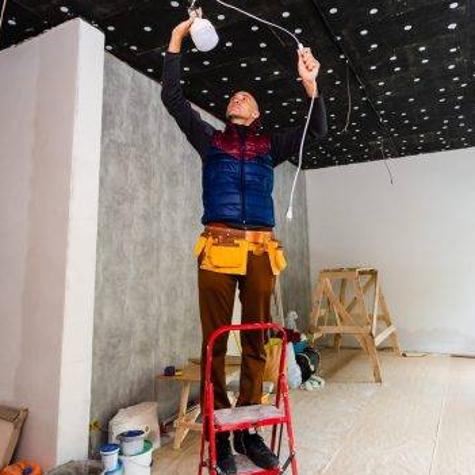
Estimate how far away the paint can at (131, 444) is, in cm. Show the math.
Endpoints: (117, 439), (145, 439)
Real span: about 17.5 cm
Span in pixels = 145 - 117 = 28 px
Focal length: about 420 px
Distance from the camera = focal length * real span / span in pixels = 420 * 17.5 / 28 = 262.5 cm
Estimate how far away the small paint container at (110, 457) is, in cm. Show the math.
Endpoints: (109, 443), (109, 471)
Real span: about 16.8 cm
Span in pixels = 471 - 443 = 28 px
Distance from the camera = focal length * real span / span in pixels = 420 * 16.8 / 28 = 252.0 cm
